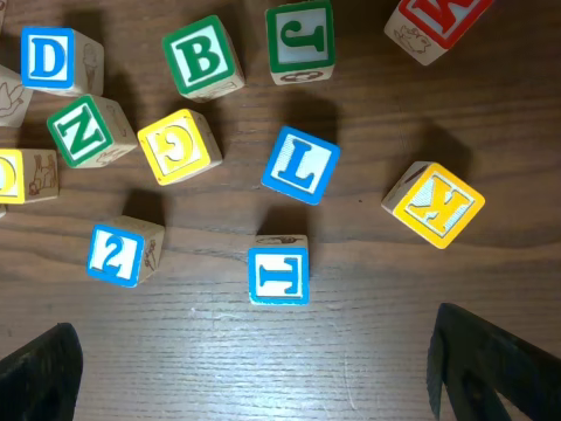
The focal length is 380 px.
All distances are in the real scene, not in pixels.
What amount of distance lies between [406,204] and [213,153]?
0.320 ft

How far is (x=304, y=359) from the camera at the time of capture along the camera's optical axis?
8.95 inches

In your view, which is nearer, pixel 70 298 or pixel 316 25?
pixel 316 25

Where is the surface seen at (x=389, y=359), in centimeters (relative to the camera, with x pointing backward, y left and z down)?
(-22.4, -6.2, 8.6)

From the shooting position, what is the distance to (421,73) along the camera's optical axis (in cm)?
20.2

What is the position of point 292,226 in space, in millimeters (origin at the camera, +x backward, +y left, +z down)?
(-217, -6, 9)

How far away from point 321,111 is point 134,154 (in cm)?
11.0

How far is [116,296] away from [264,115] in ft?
0.472

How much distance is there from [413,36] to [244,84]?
8.5cm

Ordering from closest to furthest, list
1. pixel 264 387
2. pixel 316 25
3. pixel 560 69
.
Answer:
pixel 316 25 < pixel 560 69 < pixel 264 387

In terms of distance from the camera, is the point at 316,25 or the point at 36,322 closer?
the point at 316,25

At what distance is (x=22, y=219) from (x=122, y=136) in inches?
3.76

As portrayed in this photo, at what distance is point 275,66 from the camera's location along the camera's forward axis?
6.94 inches

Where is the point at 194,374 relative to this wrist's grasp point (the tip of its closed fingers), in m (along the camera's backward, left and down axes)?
(-0.139, 0.045, 0.069)

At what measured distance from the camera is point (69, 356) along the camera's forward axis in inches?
3.45

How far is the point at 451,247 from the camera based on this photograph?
214 millimetres

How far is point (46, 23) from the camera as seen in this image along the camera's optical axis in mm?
209

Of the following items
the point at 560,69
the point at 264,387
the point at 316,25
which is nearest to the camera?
the point at 316,25

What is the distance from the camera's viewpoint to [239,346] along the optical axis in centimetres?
22.9

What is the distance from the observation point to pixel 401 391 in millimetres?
226

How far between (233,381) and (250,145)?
144 millimetres

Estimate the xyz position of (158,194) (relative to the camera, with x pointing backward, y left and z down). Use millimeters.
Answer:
(-219, 73, -9)

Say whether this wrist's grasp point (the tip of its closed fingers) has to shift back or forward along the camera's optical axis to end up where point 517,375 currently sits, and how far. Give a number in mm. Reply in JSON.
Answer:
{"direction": "back", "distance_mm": 23}

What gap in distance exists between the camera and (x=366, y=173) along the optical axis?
21.1cm

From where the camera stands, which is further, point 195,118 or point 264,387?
point 264,387

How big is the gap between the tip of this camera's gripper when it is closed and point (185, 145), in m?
0.118

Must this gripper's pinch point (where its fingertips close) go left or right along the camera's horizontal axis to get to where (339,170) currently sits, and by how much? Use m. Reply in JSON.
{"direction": "right", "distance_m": 0.041}
